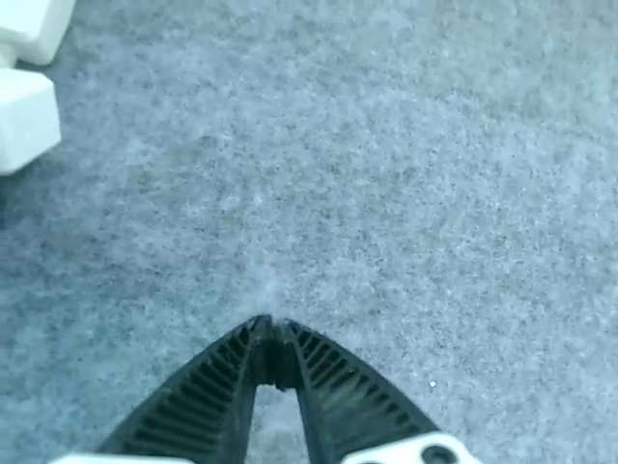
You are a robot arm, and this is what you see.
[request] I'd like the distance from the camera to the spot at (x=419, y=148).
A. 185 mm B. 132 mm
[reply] A
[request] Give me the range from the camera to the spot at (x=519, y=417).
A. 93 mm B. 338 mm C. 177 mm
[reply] C
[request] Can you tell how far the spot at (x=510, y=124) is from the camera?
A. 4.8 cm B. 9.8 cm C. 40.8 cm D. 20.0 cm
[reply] D
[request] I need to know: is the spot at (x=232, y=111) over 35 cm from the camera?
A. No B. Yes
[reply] A
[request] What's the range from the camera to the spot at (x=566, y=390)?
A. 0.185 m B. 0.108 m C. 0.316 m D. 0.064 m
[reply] A
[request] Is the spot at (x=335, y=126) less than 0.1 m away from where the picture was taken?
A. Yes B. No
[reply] B
